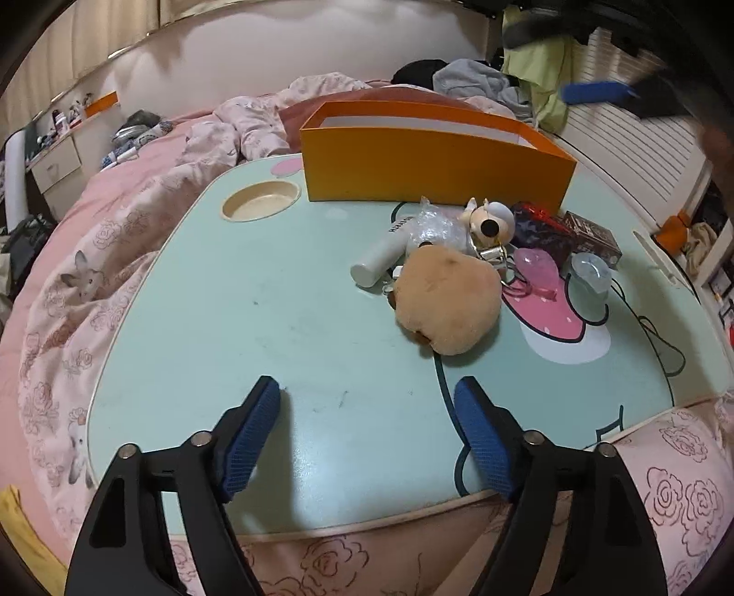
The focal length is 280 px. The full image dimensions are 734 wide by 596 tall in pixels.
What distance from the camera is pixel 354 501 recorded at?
91mm

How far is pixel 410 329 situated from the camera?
5.08 inches

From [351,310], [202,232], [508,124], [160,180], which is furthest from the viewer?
[160,180]

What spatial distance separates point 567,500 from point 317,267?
7.46 inches

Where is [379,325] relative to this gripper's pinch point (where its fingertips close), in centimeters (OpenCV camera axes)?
(0.8, -2.6, 1.5)

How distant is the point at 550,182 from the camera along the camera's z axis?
0.626 ft

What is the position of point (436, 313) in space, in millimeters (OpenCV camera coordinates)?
(31, 3, 120)

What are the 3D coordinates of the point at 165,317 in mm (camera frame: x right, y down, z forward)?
(-128, 6, 148)

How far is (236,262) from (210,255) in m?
0.028

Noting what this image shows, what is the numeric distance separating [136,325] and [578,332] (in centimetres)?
28.6

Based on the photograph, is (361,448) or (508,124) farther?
(508,124)

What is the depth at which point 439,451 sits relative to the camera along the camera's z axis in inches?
4.08

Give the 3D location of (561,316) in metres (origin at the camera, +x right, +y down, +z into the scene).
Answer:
(0.124, 0.006, 0.148)

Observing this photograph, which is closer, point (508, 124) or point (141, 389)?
point (141, 389)

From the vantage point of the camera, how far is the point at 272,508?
0.087 meters

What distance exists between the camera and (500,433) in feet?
0.241

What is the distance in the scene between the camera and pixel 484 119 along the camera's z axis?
254 mm

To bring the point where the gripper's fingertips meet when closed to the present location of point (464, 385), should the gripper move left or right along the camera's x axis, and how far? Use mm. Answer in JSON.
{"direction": "right", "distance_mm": 39}

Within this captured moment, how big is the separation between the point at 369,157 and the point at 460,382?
17.1cm

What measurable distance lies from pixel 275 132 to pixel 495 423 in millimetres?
669

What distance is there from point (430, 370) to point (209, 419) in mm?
107

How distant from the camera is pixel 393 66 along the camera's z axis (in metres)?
0.942

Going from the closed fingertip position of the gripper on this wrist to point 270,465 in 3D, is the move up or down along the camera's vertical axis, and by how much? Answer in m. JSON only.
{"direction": "down", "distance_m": 0.031}

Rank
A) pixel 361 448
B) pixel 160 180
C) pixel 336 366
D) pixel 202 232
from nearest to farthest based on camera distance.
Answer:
1. pixel 361 448
2. pixel 336 366
3. pixel 202 232
4. pixel 160 180

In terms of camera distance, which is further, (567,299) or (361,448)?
(567,299)

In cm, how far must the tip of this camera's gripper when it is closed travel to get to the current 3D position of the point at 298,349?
3.6

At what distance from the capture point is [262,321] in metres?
0.147
